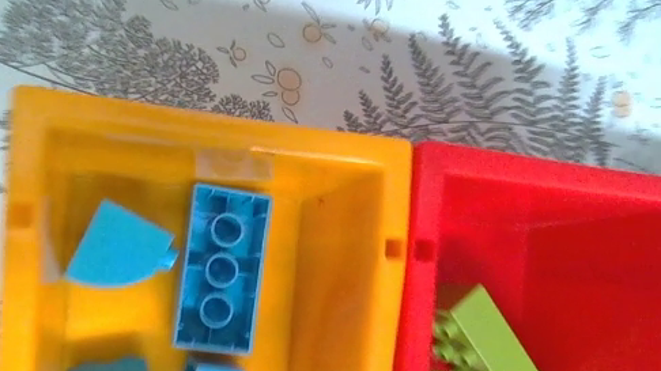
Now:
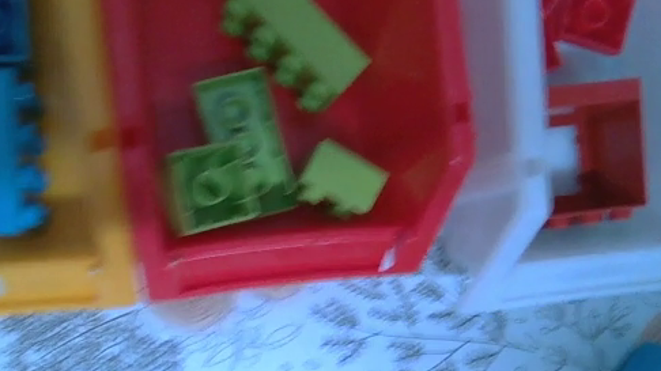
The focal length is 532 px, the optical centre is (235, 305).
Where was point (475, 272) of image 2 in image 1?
out of view
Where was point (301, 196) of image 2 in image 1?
out of view
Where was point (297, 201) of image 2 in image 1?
out of view
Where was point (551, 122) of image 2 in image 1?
out of view
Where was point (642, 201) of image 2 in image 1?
out of view
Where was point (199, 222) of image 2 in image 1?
out of view
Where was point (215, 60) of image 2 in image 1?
hidden
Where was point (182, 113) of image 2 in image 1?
out of view
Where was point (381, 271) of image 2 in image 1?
out of view
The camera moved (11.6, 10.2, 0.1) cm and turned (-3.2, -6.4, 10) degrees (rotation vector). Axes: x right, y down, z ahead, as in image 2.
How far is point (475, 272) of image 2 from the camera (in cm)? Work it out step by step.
In image 1: out of view, so can't triangulate
Depth ≈ 23.1 cm
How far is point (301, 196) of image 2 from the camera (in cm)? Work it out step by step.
In image 1: out of view, so can't triangulate
Depth ≈ 23.1 cm
